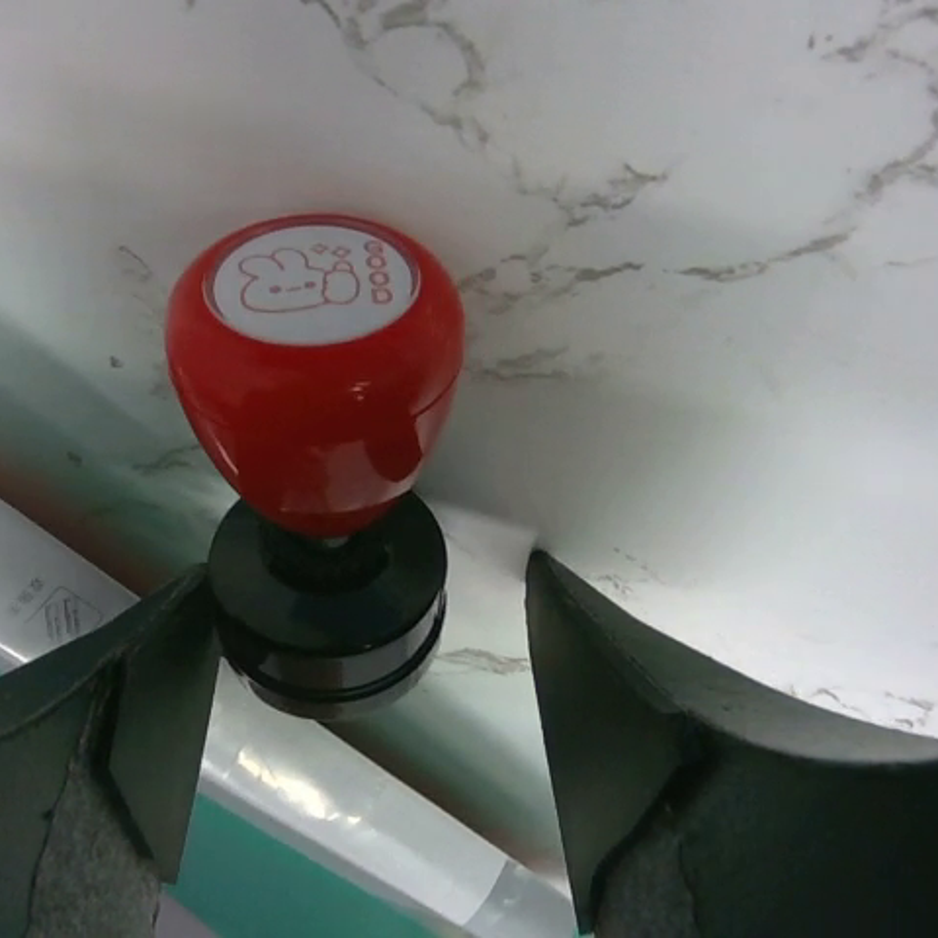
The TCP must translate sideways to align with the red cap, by 0.6 centimeters left.
